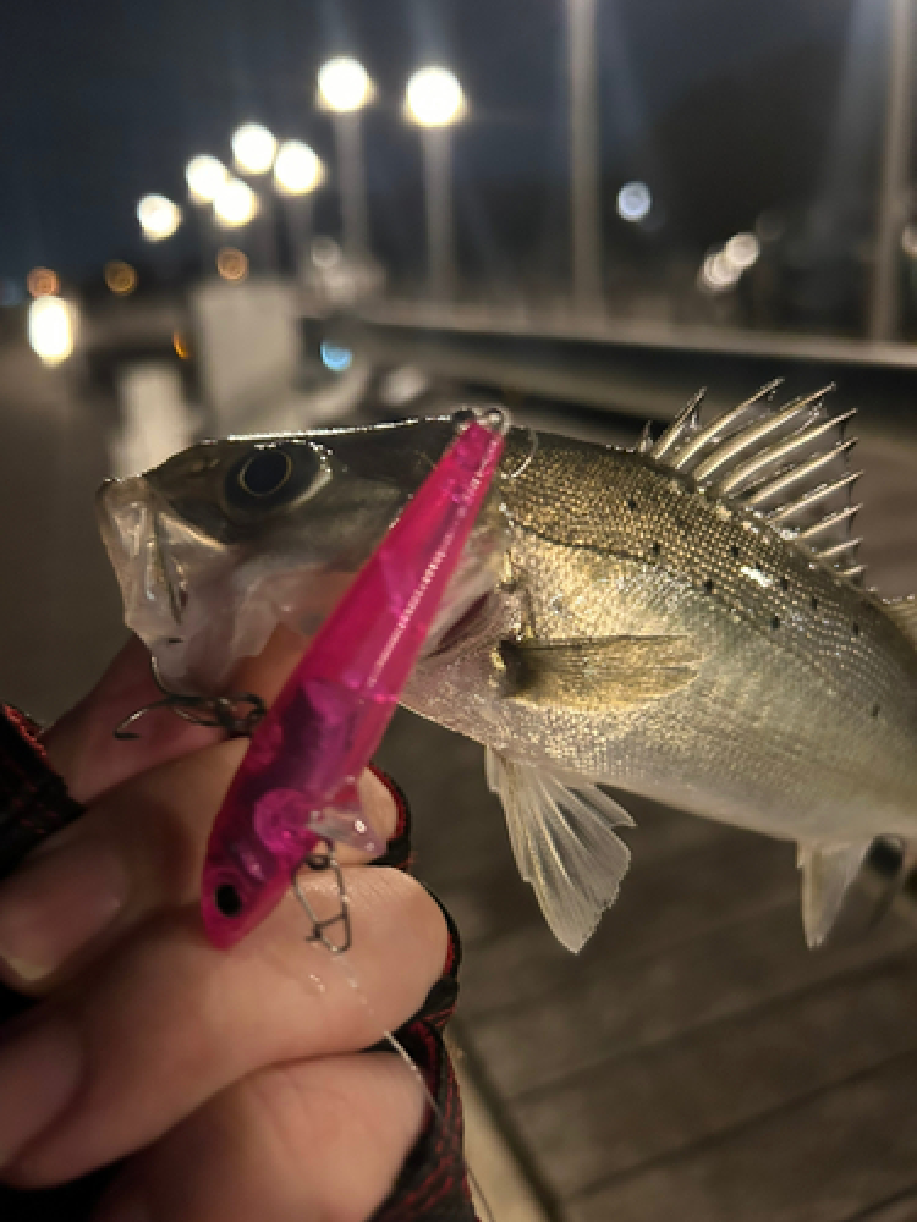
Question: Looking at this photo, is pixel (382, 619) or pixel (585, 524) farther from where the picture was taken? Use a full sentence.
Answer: Measured from the camera, the farther of pixel (382, 619) and pixel (585, 524) is pixel (585, 524).

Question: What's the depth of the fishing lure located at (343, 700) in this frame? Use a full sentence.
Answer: The camera depth at the fishing lure located at (343, 700) is 5.8 inches.

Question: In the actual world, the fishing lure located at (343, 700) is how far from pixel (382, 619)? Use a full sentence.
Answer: The real-world distance between the fishing lure located at (343, 700) and pixel (382, 619) is approximately 0.4 inches.

